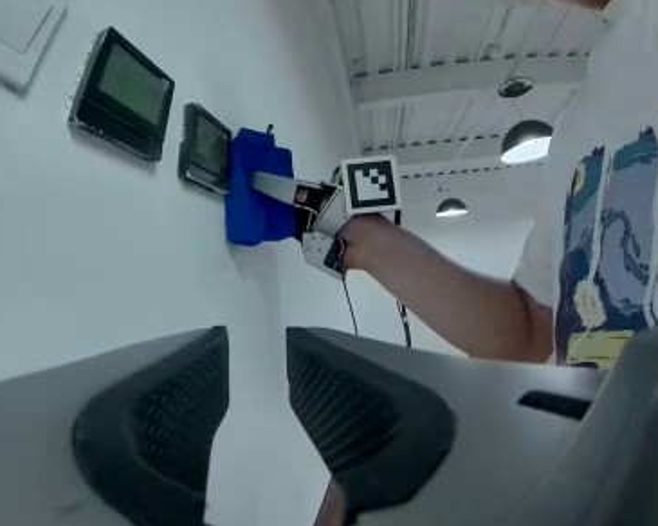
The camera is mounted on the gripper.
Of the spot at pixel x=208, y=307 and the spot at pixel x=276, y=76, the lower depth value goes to the spot at pixel x=208, y=307.
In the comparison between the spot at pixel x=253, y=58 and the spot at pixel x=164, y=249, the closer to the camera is the spot at pixel x=164, y=249.
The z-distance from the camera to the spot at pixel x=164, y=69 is 0.181 meters.
